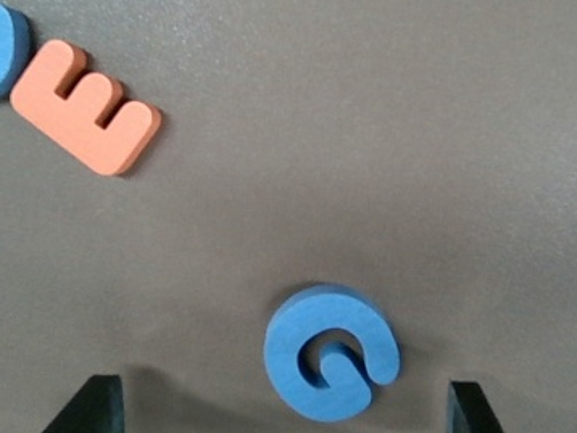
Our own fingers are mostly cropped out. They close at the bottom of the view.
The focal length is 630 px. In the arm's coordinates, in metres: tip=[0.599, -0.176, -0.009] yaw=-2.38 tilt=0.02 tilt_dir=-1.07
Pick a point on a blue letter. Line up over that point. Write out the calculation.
Blue letter: pixel (332, 350)
Spot straight below the gripper: (284, 416)
Error right in the image ≈ 0.012 m
Error up in the image ≈ 0.022 m
Image right, in the arm's axes = (cos(yaw), sin(yaw)) = (cos(-2.38), sin(-2.38)) = (-0.724, -0.690)
Image up, in the arm's axes = (-sin(yaw), cos(yaw)) = (0.690, -0.724)
Move = error right × image right + error up × image up = 0.012 × (-0.724, -0.690) + 0.022 × (0.690, -0.724) = (0.006, -0.024) m
Goal = tip + move = (0.599, -0.176) + (0.006, -0.024) = (0.605, -0.200) m
Length of the move = √(0.006² + (-0.024)²) = 0.025 m
Lined up already (within 0.02 m)? 0.025 ≥ 0.02, so no
